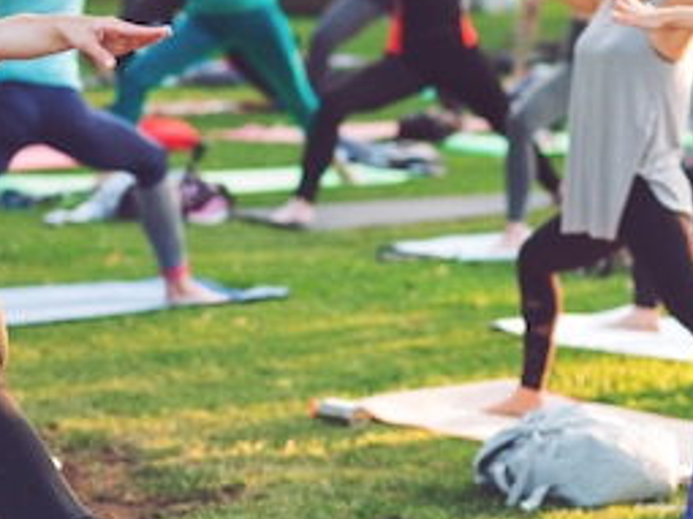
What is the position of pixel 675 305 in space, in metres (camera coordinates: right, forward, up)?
(1.06, 8.14, -0.15)

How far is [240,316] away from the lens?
437 inches

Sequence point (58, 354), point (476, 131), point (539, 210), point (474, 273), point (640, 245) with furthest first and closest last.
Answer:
point (476, 131) > point (539, 210) > point (474, 273) > point (58, 354) > point (640, 245)

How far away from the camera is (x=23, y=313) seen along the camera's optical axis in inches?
436

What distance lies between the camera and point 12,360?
10023 mm

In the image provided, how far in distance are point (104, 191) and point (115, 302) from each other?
334cm

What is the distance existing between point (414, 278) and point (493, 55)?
13185 millimetres

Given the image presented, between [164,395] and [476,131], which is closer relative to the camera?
[164,395]

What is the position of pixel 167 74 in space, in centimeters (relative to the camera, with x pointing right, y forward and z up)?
(-98, 1376, 101)

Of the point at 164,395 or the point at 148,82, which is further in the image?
the point at 148,82

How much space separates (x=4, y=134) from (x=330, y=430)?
219cm

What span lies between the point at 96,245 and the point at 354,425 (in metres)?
4.93

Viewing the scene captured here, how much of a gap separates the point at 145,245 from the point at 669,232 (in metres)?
5.75

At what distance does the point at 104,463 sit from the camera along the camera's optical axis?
827 centimetres

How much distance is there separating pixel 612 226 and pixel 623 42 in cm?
60

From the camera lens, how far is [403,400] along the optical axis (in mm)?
9182

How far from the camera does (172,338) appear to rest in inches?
417

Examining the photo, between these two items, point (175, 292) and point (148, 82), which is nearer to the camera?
point (175, 292)

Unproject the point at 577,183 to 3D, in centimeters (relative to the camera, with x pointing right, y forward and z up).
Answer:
(76, 832, 25)

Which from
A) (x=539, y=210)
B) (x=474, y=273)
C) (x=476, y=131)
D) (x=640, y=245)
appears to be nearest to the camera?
(x=640, y=245)

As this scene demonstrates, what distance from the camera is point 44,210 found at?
15.0 meters

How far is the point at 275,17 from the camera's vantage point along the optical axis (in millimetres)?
14151

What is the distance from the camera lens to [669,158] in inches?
326
